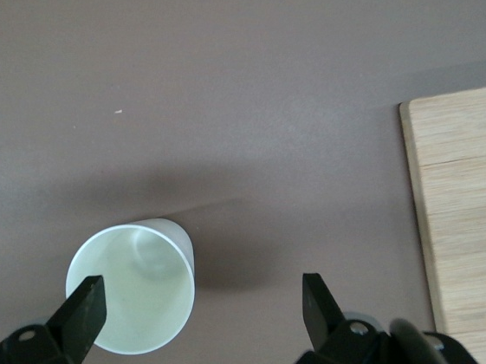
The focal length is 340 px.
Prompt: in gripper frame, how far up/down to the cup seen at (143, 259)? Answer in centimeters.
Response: Down 3.7 cm

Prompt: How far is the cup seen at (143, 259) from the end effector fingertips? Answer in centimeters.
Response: Around 12.7 cm

